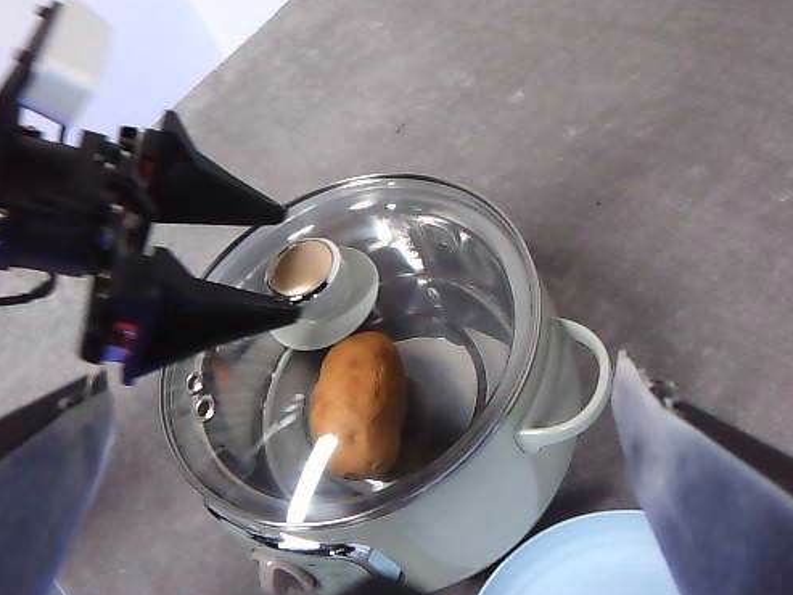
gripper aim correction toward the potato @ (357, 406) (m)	left: 0.007 and down: 0.172
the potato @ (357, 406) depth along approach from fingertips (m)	0.255
